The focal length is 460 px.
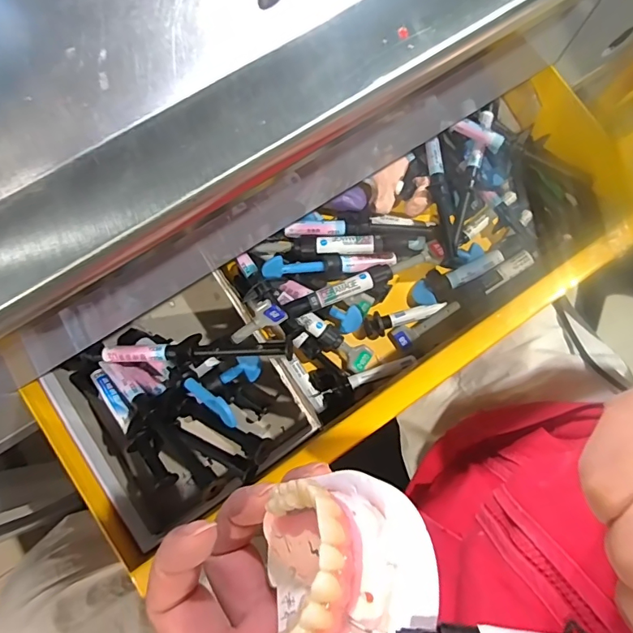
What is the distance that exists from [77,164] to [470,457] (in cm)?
31.0

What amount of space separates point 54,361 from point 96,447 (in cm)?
6.1

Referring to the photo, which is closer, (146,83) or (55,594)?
(146,83)

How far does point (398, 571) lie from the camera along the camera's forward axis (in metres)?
0.13

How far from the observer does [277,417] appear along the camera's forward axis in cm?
32.6

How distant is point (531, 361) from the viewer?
0.38 meters

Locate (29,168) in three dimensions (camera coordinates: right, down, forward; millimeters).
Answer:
(-98, -51, 157)

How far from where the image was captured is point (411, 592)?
0.13 m

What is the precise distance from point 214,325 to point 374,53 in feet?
0.70

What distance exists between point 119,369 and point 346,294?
155 mm

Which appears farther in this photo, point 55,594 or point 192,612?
point 55,594

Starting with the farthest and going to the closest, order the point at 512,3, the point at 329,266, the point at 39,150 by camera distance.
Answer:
1. the point at 329,266
2. the point at 512,3
3. the point at 39,150

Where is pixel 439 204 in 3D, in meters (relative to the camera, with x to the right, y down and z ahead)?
(0.088, -0.081, 0.324)

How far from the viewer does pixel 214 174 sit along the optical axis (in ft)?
0.55

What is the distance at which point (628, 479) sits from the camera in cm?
11.5

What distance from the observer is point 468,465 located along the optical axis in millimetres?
339

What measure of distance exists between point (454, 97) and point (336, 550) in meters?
0.34

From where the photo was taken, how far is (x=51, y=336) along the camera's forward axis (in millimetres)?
302

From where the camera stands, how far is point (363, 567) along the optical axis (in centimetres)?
13.3

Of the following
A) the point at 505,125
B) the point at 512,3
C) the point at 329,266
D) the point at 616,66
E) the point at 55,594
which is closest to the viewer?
the point at 512,3

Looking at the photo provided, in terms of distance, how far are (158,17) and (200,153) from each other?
0.06 m

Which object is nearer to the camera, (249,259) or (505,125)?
(249,259)

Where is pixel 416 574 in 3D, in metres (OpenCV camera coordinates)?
(0.029, 0.075, 0.134)
